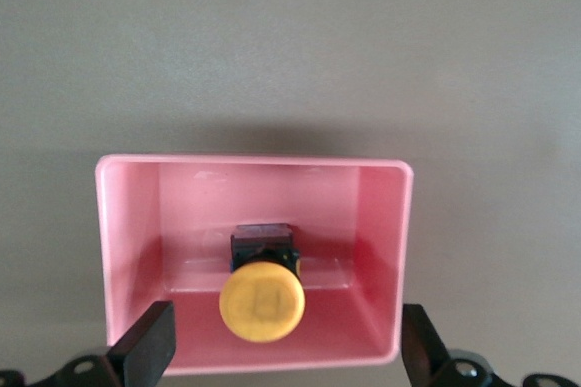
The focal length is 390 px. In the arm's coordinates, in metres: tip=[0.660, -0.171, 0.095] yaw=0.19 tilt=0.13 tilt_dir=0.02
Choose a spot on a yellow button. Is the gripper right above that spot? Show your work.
Yellow button: at (262, 302)
Where the gripper would land: (289, 294)
Offset right in the image ≈ -0.013 m
Offset up in the image ≈ -0.004 m
Image right, in the arm's axes = (cos(yaw), sin(yaw)) = (cos(0.19), sin(0.19)) = (0.982, 0.189)
Image up, in the arm's axes = (-sin(yaw), cos(yaw)) = (-0.189, 0.982)
Move = offset right · image right + offset up · image up = -0.013 · (0.982, 0.189) + (-0.004) · (-0.189, 0.982) = (-0.012, -0.006) m
Goal = tip + move = (0.660, -0.171) + (-0.012, -0.006) = (0.648, -0.177) m
Length of the move = √((-0.012)² + (-0.006)²) = 0.013 m
Lined up (within 0.02 m)? 0.013 < 0.02, so yes
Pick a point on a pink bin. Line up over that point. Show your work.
Pink bin: at (384, 221)
Where the gripper would land: (289, 294)
Offset right in the image ≈ 0.057 m
Offset up in the image ≈ 0.023 m
Image right, in the arm's axes = (cos(yaw), sin(yaw)) = (cos(0.19), sin(0.19)) = (0.982, 0.189)
Image up, in the arm's axes = (-sin(yaw), cos(yaw)) = (-0.189, 0.982)
Move = offset right · image right + offset up · image up = 0.057 · (0.982, 0.189) + 0.023 · (-0.189, 0.982) = (0.052, 0.033) m
Goal = tip + move = (0.660, -0.171) + (0.052, 0.033) = (0.712, -0.138) m
Length of the move = √(0.052² + 0.033²) = 0.062 m
Already lined up (within 0.02 m)? 0.062 ≥ 0.02, so no
